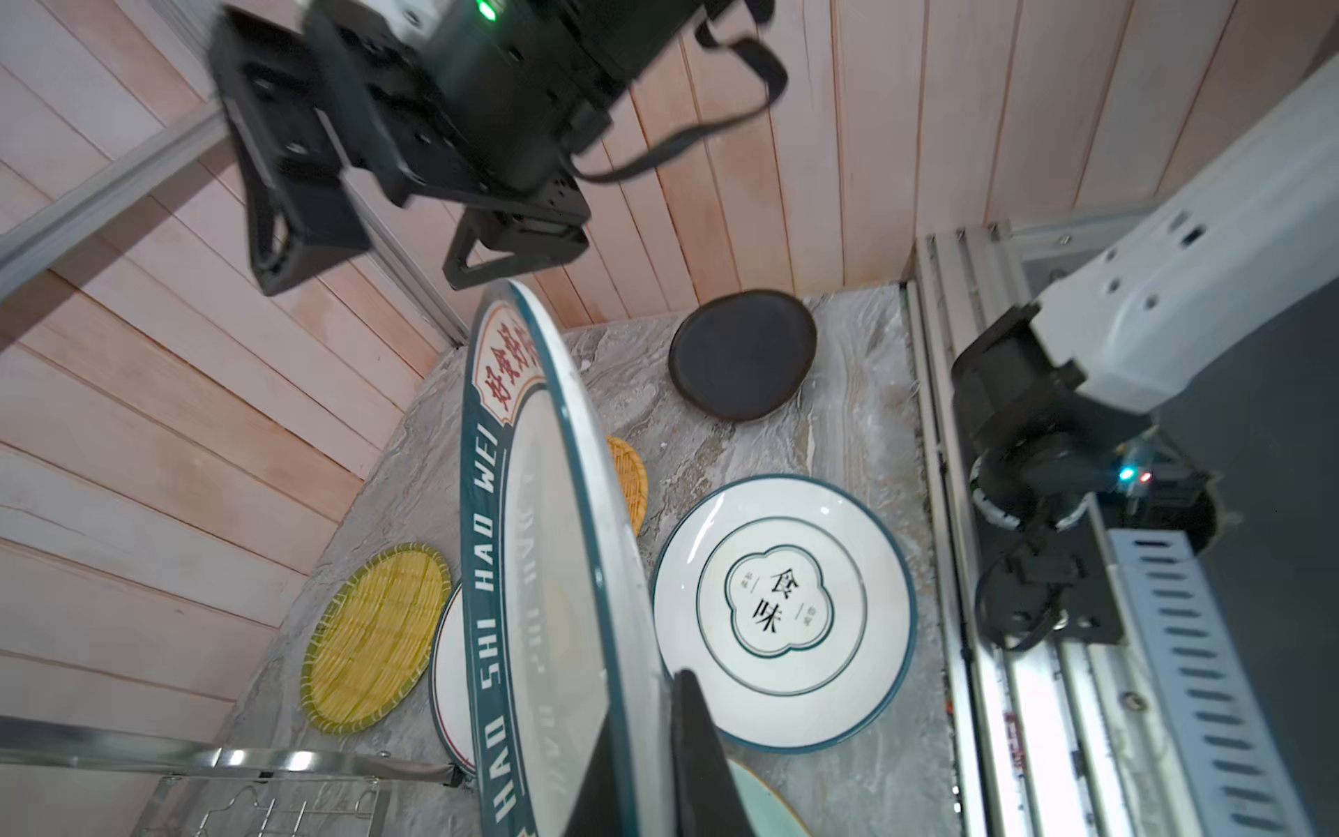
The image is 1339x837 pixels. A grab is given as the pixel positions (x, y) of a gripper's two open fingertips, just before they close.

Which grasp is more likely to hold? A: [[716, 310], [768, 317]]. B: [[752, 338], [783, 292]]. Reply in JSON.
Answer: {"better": "B", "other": "too_narrow"}

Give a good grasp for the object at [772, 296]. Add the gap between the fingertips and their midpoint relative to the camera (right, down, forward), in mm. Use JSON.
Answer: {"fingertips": [[753, 370], [768, 429]], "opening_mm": 80, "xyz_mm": [109, -29, 498]}

